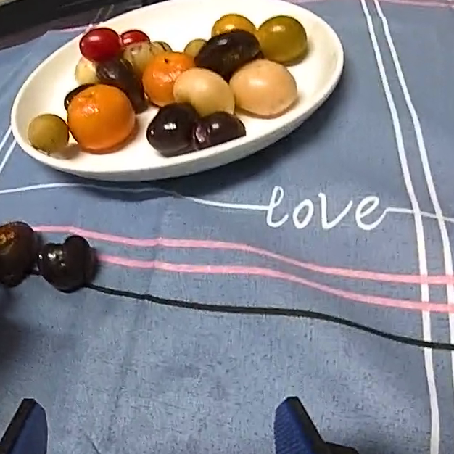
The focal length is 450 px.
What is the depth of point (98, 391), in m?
0.21
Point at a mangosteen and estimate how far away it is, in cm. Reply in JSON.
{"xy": [7, 254], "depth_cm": 25.2}
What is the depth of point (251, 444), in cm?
17.6
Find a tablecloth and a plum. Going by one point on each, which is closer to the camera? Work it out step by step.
Tablecloth: at (386, 363), depth ≈ 17.2 cm
Plum: at (64, 261), depth ≈ 24.0 cm
Compare the depths: 17.2 < 24.0
Closer: tablecloth
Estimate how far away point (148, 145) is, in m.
0.29
